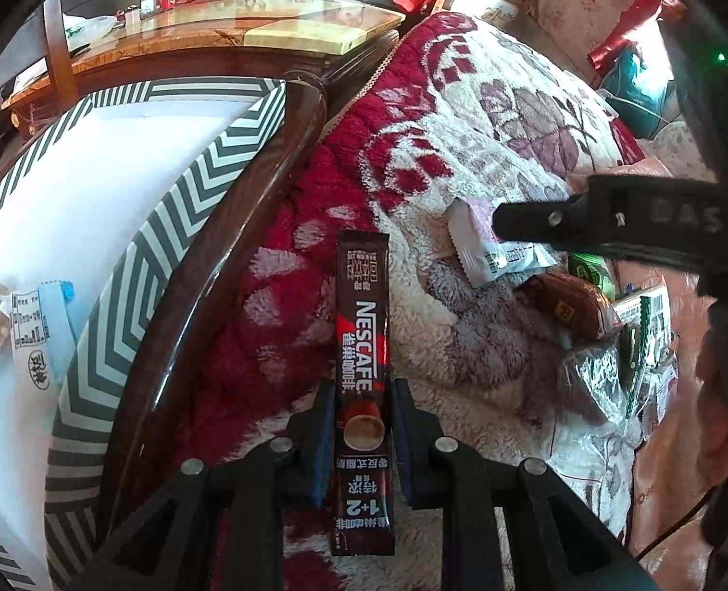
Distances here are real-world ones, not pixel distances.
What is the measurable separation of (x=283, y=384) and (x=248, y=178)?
0.383 ft

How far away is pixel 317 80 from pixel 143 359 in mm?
476

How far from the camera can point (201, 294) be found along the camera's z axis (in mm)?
121

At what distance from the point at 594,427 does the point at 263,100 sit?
0.807ft

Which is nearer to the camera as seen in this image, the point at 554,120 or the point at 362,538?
the point at 362,538

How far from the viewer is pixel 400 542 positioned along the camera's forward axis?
9.4 centimetres

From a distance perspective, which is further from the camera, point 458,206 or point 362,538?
point 458,206

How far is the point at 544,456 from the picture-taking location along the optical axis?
0.407 feet

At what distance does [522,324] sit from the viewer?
15.9cm

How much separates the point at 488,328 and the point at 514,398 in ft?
0.131

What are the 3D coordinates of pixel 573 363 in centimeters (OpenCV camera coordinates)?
(9.3, 2.8, 10.4)

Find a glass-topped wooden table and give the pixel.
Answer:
(212, 33)

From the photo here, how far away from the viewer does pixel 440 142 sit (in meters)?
0.239

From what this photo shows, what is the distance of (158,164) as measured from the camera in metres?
0.144

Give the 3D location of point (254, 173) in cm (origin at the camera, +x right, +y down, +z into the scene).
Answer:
(-6.5, -7.4, 15.8)

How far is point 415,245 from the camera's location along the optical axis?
0.169 metres

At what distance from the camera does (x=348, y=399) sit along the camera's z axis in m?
0.112

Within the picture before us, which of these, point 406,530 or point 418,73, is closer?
point 406,530
